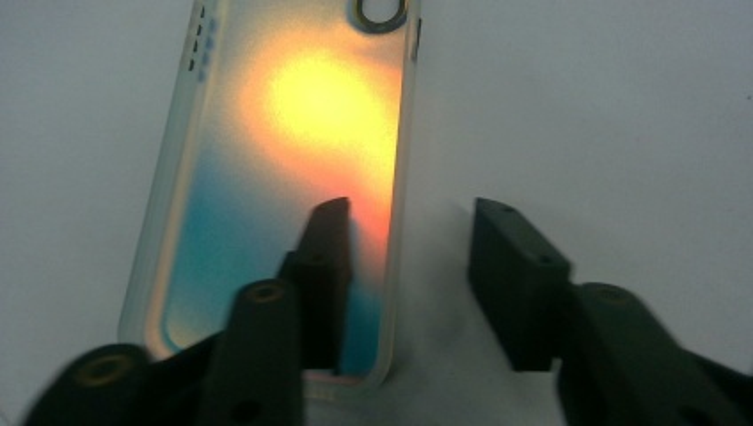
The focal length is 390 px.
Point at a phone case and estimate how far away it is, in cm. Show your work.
Position in the image: (286, 132)
Opposite edges: (155, 181), (401, 201)
Size in pixels = sqrt((401 - 155)**2 + (201 - 181)**2) = 247 px
True size ~ 7.8 cm
Depth = focal length * true size / size in pixels = 390 * 7.8 / 247 = 12.3 cm
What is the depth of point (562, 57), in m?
0.12
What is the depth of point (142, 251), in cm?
11.7
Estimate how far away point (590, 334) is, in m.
0.06
